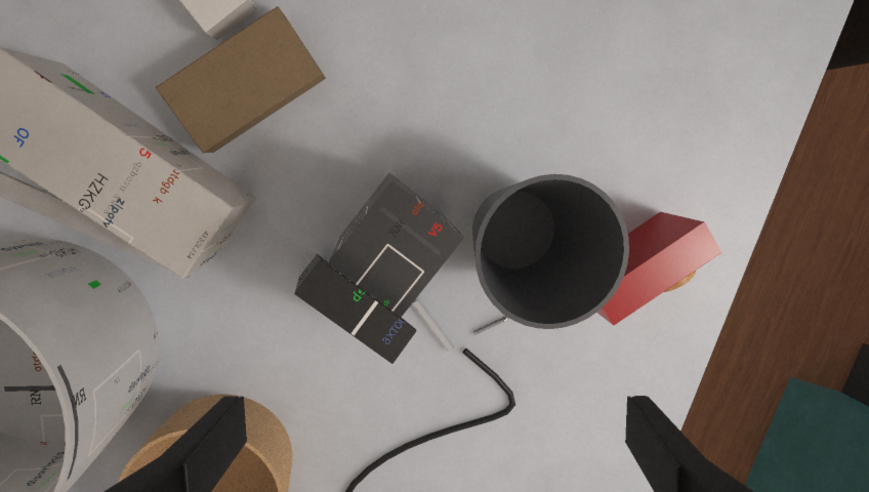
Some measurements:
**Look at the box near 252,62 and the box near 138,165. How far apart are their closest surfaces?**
0.8 cm

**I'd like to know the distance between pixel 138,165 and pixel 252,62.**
9.2 cm

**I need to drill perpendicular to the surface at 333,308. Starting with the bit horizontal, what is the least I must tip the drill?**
78°

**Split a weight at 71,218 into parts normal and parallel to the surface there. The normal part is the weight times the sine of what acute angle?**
90°

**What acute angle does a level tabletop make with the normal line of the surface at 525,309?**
8°

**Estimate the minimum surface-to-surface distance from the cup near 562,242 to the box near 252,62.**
13.0 cm

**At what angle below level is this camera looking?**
79°

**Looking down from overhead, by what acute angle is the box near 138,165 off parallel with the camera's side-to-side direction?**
37°

